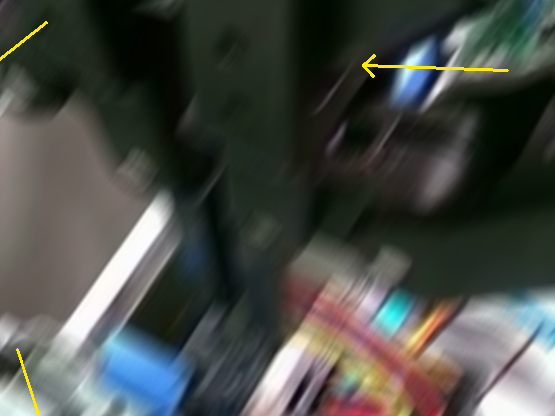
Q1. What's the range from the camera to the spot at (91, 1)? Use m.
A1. around 0.090 m

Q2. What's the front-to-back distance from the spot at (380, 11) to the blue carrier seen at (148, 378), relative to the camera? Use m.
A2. around 0.076 m

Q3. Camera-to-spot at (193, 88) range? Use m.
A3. around 0.094 m

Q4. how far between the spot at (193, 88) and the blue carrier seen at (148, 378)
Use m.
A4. around 0.078 m

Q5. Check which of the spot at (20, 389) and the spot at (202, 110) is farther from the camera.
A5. the spot at (20, 389)

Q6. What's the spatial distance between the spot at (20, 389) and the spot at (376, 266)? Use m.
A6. around 0.084 m

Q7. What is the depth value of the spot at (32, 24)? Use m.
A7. around 0.096 m

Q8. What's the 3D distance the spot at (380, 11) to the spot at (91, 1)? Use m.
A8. around 0.031 m

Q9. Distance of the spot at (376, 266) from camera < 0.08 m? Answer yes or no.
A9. no

